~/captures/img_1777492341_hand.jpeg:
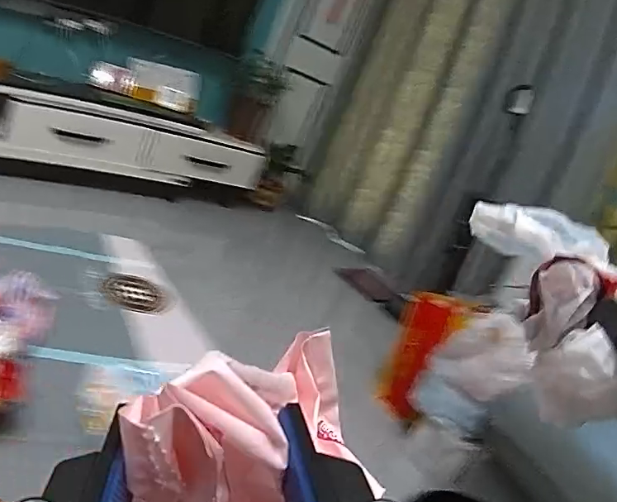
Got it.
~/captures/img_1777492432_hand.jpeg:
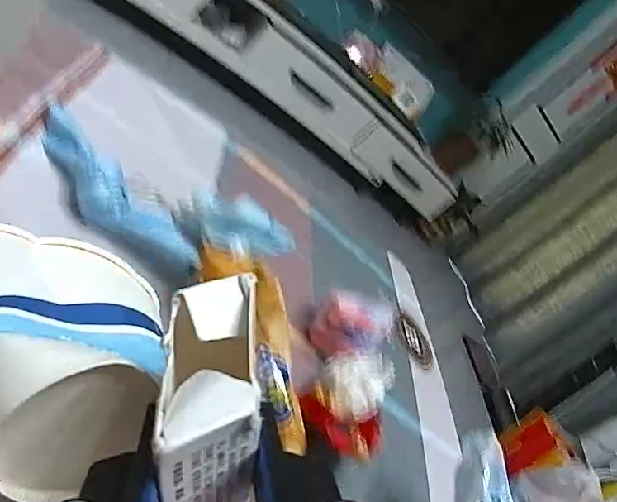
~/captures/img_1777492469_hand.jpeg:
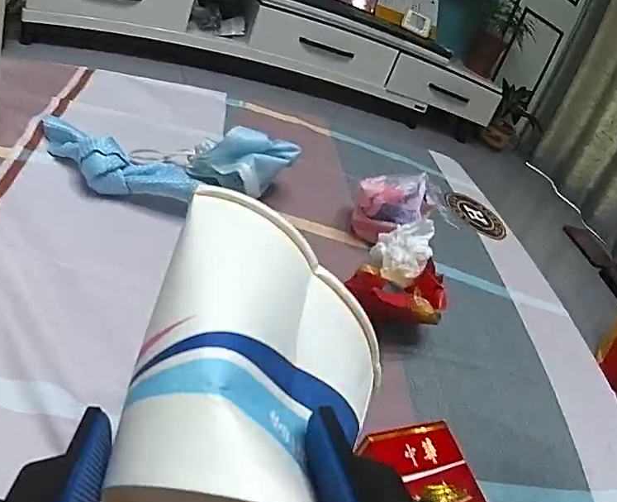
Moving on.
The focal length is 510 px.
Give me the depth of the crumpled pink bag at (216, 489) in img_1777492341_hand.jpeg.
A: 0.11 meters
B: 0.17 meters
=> A: 0.11 meters
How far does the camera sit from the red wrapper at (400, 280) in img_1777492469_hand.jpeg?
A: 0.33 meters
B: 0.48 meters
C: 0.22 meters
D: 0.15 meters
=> A: 0.33 meters
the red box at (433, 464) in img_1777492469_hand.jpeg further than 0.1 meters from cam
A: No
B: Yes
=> B: Yes
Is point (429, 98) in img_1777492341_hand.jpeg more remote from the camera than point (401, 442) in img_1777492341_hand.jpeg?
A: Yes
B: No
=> A: Yes
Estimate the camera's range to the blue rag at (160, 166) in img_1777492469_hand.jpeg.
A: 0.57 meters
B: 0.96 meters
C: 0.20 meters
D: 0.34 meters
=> D: 0.34 meters
